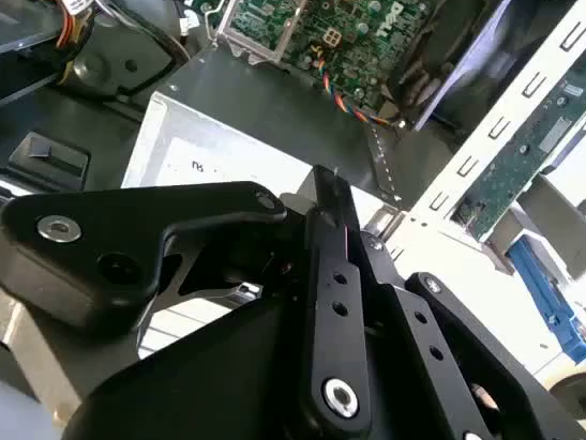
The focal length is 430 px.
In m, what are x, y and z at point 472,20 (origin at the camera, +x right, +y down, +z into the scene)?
(0.084, -0.093, 0.191)

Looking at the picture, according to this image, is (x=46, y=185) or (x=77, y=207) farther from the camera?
(x=46, y=185)

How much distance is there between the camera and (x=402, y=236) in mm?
221

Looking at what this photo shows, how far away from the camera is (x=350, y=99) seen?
0.338m

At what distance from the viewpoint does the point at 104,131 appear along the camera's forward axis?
343 mm

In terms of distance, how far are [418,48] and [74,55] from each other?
0.229m

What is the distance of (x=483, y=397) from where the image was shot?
9.3 centimetres

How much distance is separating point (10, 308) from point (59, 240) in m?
0.014

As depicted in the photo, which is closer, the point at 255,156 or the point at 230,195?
the point at 230,195

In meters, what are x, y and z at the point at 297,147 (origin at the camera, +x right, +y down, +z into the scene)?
(0.002, -0.039, 0.229)

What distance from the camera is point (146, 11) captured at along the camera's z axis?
32.1cm

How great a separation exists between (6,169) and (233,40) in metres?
0.163

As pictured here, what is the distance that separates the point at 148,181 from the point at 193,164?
0.028m

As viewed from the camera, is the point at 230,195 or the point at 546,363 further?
the point at 546,363

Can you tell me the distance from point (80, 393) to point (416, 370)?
0.178 feet

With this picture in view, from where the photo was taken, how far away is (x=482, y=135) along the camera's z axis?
188 mm

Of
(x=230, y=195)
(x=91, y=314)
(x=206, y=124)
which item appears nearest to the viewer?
(x=91, y=314)

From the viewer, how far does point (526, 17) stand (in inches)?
6.96

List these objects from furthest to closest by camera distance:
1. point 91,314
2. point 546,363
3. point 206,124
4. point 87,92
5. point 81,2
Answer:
point 546,363
point 87,92
point 81,2
point 206,124
point 91,314

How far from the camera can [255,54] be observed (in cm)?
29.7

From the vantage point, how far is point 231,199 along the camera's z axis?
0.349 feet

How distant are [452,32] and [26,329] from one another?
21.8 centimetres

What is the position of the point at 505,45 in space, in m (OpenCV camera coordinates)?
(0.094, -0.077, 0.180)
